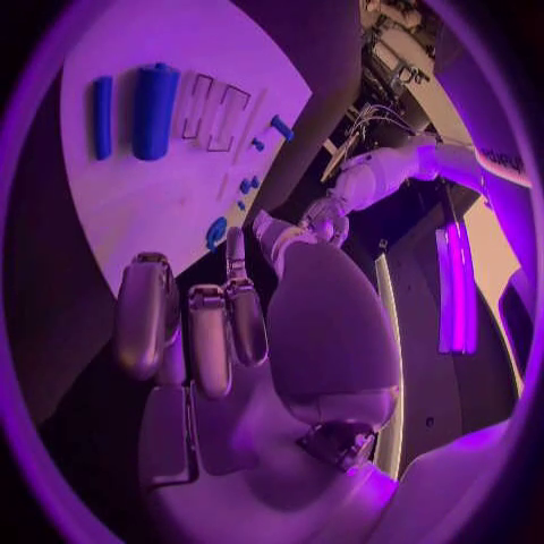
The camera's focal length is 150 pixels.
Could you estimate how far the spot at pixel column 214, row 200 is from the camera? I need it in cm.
The camera is 26.5 centimeters from the spot at pixel column 214, row 200.
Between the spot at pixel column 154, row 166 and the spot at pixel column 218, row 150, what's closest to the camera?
The spot at pixel column 154, row 166.
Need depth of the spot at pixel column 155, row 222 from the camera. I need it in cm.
16.8 centimeters.
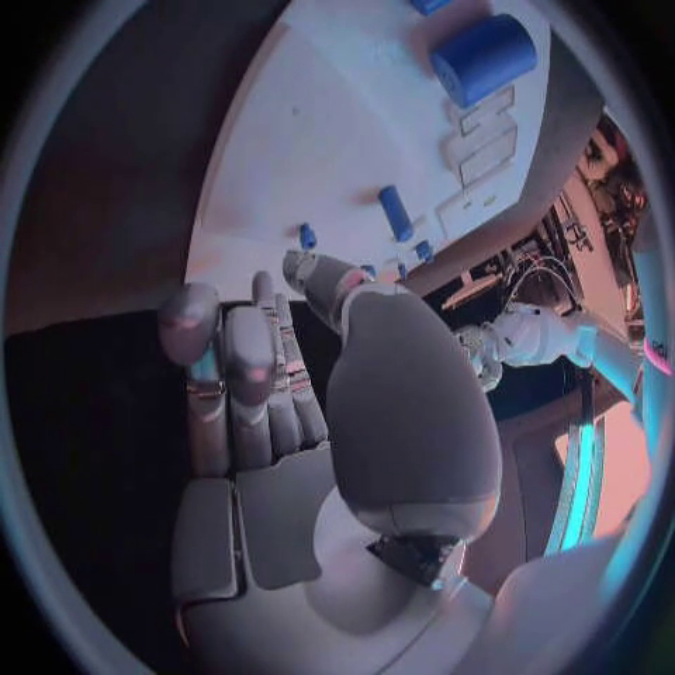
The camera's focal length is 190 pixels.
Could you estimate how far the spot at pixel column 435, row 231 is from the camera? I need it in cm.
The camera is 23.4 centimeters from the spot at pixel column 435, row 231.
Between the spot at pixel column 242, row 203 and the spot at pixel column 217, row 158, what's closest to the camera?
The spot at pixel column 217, row 158.
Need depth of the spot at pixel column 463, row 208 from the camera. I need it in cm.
19.4 centimeters.
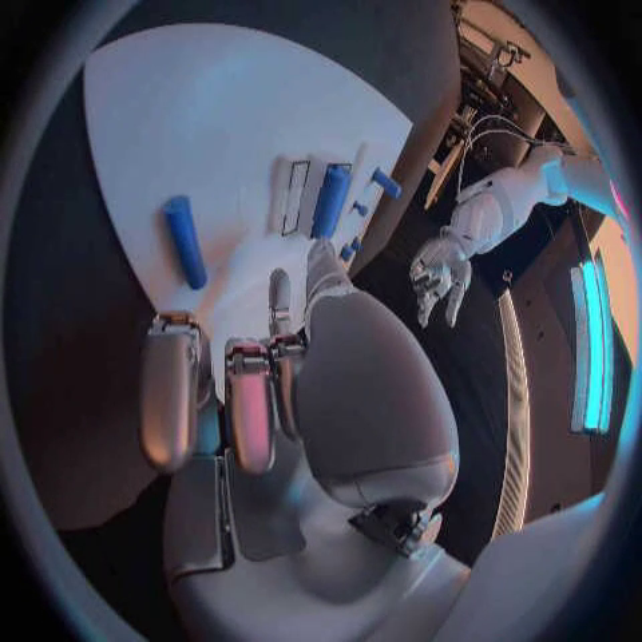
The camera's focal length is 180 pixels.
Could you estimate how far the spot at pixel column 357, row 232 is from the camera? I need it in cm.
The camera is 32.9 centimeters from the spot at pixel column 357, row 232.
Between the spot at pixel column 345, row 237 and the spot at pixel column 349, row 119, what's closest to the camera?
The spot at pixel column 349, row 119.
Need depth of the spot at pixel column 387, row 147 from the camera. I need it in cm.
21.3 centimeters.
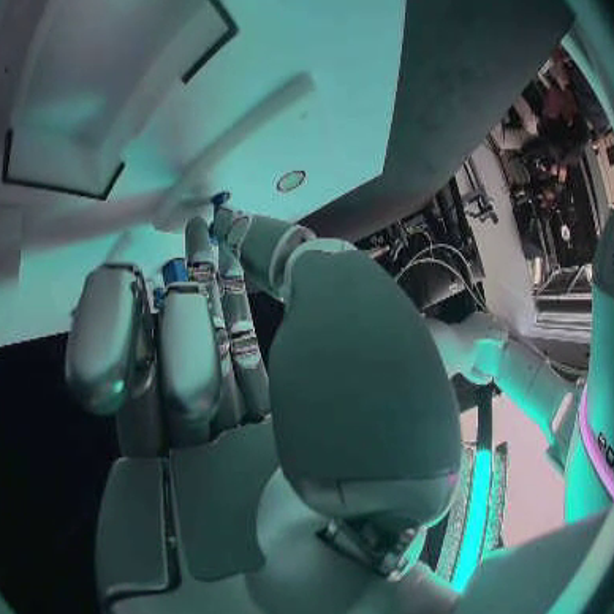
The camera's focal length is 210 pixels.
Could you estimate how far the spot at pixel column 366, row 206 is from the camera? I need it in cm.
The camera is 32.0 centimeters from the spot at pixel column 366, row 206.
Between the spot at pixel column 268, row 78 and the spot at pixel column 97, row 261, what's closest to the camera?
The spot at pixel column 268, row 78.
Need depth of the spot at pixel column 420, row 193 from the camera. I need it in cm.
38.8 centimeters.
